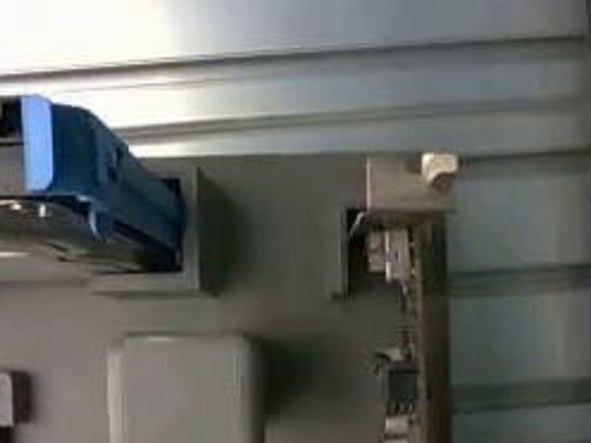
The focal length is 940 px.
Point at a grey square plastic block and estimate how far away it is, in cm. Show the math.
Location: (184, 391)
Opposite edges: (110, 409), (263, 409)
Apparent size = 263 − 110 = 153 px
Physical size ≈ 2.9 cm
Depth = focal length × physical size / apparent size = 940 × 2.9 / 153 = 17.8 cm
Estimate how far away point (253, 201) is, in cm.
31.8
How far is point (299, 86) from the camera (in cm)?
32.2
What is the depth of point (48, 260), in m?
0.235
